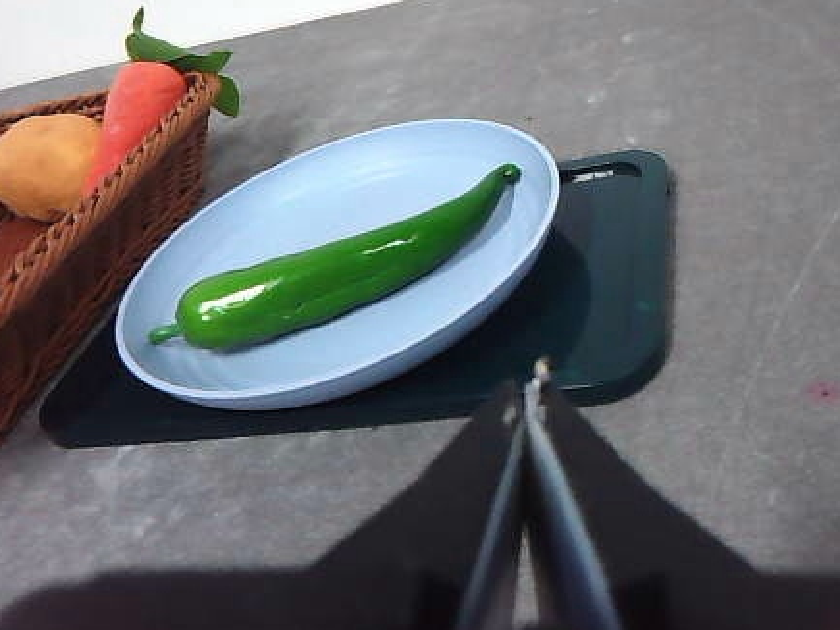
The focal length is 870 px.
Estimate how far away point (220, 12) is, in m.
0.782
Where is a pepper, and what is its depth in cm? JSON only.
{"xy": [272, 297], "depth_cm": 34.8}
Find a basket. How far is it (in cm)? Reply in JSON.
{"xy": [2, 291], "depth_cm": 34.3}
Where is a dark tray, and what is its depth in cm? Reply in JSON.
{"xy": [590, 307], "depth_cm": 33.3}
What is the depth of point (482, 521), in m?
0.088
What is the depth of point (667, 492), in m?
0.259
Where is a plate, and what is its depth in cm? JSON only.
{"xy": [349, 185], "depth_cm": 44.5}
